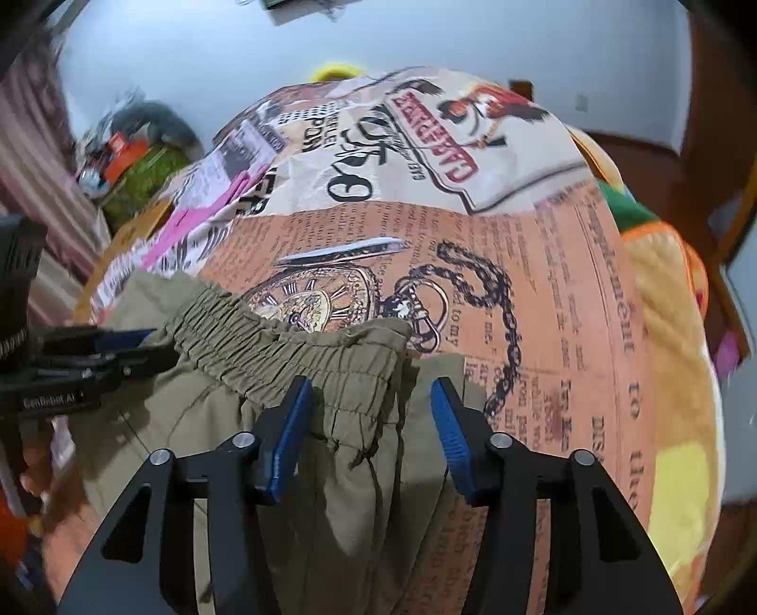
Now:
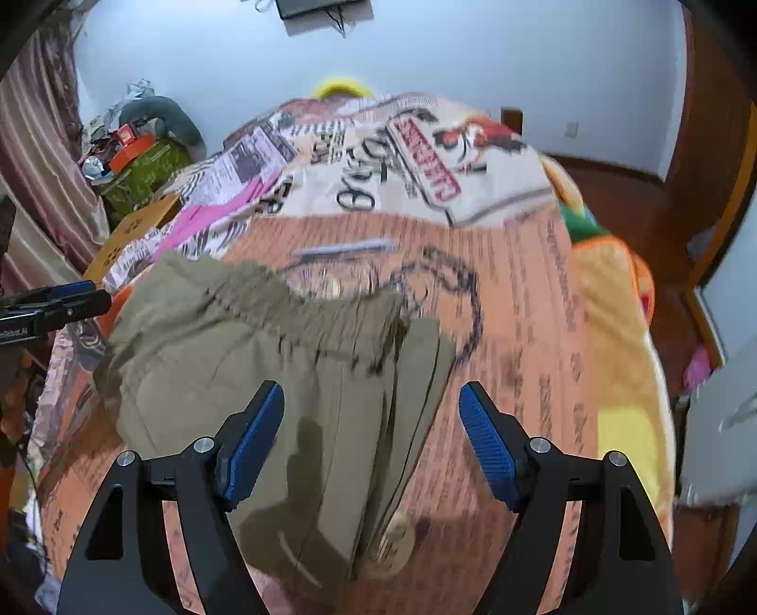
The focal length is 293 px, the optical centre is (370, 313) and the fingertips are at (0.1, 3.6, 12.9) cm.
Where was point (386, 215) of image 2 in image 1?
[387, 205]
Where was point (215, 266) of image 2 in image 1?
[187, 285]
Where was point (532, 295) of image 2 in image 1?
[579, 302]
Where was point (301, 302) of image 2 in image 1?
[274, 340]
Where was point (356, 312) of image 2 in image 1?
[339, 363]
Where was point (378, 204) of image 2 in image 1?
[376, 191]
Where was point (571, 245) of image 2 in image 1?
[619, 233]
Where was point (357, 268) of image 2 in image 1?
[352, 277]
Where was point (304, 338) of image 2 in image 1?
[270, 395]
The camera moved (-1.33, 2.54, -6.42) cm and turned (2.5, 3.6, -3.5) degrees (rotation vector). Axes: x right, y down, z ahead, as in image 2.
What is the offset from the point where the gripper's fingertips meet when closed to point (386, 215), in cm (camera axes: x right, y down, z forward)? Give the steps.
In image 1: (387, 205)
Lens distortion: small
Corrected for the turn = (387, 205) rotated by (-2.5, -3.6, 3.5) degrees = (375, 220)
Shift in x = 375 - 386 = -11 px
Pixels from centre = 375 - 370 = 5 px
Depth = (focal length * move right - pixels from centre * move ahead) / shift = (293 * (-1.33) - 5 * (-6.42)) / (-11) = (-389.69 - (-32.1)) / (-11) = -357.59 / (-11) = 32.5 cm
Right of the camera ~ 1.9 cm
Down from the camera ~ -11.3 cm
Offset = (right, down, depth) - fingertips = (1.9, -11.3, 32.5) - (0.1, 3.6, 12.9) = (1.8, -14.9, 19.6) cm
If I closed now, would that point be between the fingertips? no
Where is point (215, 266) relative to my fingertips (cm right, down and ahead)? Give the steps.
In image 1: (187, 285)
Lens distortion: too large to triangulate
Estimated depth ~ 28.5 cm
Right of the camera ~ -16.9 cm
Down from the camera ~ -5.1 cm
Offset = (right, down, depth) - fingertips = (-16.9, -5.1, 28.5) - (0.1, 3.6, 12.9) = (-17.0, -8.7, 15.6) cm
If I closed now, would that point be between the fingertips? no
